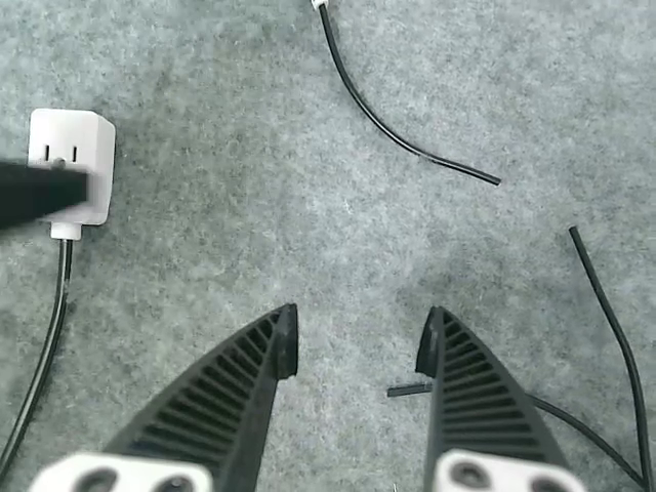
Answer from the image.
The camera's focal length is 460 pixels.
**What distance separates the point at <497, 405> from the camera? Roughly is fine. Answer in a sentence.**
The camera sees the point at <497, 405> at a depth of 97 mm.

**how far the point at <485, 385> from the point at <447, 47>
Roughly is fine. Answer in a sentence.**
As the crow flies, the point at <485, 385> to the point at <447, 47> is 186 mm.

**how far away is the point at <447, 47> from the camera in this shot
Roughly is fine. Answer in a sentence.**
From the viewpoint of this photo, the point at <447, 47> is 233 mm away.

